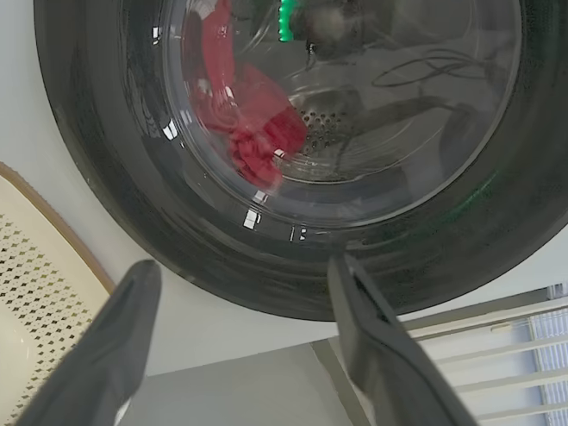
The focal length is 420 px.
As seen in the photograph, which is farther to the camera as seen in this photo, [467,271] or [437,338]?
[437,338]

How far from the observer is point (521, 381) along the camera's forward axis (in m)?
1.470

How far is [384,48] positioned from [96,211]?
32.2 centimetres

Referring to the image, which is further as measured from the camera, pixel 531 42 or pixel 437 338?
pixel 437 338

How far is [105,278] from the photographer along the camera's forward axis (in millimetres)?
462

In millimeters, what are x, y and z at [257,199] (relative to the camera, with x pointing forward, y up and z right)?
(416, 13, -27)

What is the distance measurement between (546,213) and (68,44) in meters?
0.400

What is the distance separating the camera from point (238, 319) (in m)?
0.489

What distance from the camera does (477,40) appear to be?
0.328 metres

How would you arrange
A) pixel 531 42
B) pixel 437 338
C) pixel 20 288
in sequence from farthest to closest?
pixel 437 338 → pixel 20 288 → pixel 531 42

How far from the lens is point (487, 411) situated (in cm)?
158.6

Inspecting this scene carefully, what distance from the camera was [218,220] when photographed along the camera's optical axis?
15.28 inches

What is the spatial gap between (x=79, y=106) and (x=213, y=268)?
0.603ft

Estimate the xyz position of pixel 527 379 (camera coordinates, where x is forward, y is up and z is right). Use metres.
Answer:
(1.469, -0.554, 0.811)

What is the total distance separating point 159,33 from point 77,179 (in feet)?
0.571

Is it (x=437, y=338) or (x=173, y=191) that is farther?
(x=437, y=338)

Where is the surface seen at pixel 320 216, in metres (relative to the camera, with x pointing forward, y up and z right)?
(0.413, -0.003, 0.034)

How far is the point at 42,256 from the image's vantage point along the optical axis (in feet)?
1.442

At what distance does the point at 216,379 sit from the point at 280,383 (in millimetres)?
322

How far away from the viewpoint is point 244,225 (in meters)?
0.397

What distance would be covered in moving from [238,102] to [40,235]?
0.823ft

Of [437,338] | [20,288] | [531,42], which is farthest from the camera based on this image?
[437,338]

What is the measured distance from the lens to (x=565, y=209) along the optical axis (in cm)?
34.6
